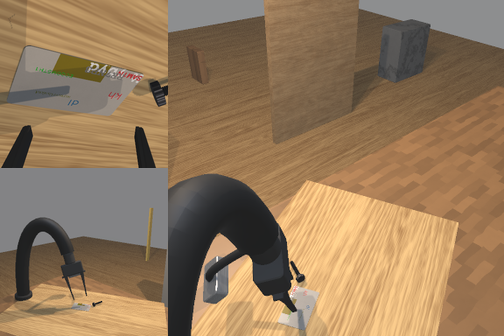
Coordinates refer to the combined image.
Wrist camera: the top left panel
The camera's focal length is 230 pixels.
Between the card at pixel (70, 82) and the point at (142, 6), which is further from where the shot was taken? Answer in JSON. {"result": "card at pixel (70, 82)"}
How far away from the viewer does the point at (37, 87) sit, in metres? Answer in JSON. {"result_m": 0.159}
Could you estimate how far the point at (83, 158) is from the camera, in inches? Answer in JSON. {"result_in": 10.2}
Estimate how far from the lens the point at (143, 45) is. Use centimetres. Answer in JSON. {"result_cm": 14.6}
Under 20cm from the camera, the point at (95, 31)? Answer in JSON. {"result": true}
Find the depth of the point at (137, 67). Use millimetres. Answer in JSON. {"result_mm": 161}
